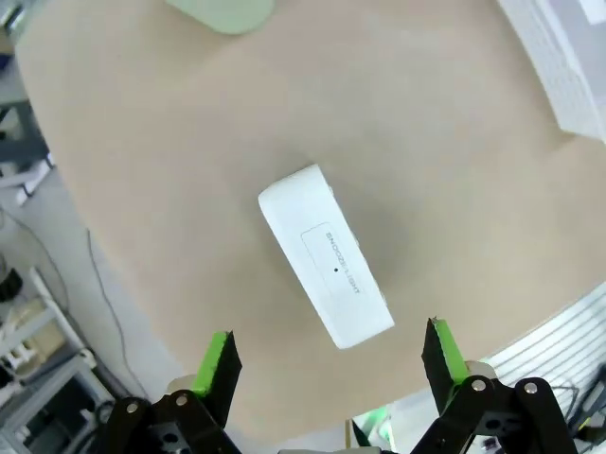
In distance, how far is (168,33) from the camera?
10.40 inches

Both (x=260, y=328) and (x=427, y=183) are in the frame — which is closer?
(x=427, y=183)

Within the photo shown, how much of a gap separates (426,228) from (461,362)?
20.5cm

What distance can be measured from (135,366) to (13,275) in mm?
850

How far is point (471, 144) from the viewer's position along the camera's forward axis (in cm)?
27.1

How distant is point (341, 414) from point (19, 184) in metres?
1.68

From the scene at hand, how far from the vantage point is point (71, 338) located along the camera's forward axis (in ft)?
4.56

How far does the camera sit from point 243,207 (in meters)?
0.30

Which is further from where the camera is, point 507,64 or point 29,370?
point 29,370

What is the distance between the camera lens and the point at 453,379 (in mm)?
96

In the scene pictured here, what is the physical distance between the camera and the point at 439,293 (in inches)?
12.17

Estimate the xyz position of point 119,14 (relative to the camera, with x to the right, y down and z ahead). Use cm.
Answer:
(-18.3, -21.8, 25.9)

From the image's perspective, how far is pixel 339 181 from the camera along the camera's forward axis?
0.950 feet

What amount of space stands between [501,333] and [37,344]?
71.45 inches

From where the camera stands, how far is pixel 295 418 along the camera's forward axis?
0.36m

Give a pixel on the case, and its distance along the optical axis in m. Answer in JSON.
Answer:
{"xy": [327, 253], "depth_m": 0.231}

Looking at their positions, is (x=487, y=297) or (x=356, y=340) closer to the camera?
(x=356, y=340)

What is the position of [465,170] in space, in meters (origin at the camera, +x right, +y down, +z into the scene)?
(0.144, -0.054, 0.278)
